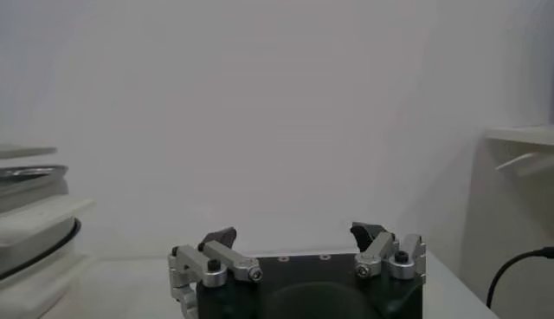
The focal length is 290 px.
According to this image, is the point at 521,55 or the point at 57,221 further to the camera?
the point at 521,55

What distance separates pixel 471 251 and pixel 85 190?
0.818 metres

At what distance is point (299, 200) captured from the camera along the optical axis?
0.589 m

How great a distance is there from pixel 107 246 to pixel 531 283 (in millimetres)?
832

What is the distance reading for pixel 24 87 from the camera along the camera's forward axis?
53.4 centimetres

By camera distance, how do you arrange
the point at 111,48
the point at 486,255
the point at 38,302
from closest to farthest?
the point at 38,302 < the point at 111,48 < the point at 486,255

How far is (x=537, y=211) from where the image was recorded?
51.3 cm

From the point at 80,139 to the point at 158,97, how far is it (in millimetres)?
176

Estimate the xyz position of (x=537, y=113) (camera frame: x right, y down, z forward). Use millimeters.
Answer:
(520, -99, 575)

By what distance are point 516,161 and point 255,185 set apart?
0.494 m

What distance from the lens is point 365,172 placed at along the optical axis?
584 millimetres

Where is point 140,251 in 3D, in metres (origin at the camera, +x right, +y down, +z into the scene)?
(-0.292, 0.186, 0.597)

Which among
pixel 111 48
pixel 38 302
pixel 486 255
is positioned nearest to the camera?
pixel 38 302

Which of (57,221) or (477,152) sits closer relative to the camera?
(57,221)

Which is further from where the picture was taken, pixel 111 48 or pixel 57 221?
pixel 111 48

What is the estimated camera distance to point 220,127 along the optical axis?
557mm

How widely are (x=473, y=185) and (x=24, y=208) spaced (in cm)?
72.5

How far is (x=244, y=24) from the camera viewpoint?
52.5cm

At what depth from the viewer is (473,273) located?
626 mm

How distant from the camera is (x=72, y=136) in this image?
1.809 feet

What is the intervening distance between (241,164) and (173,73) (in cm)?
21.3

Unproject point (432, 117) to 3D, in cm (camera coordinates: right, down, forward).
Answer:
(30.3, -9.0, 56.8)

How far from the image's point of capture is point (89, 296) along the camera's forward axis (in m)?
0.459
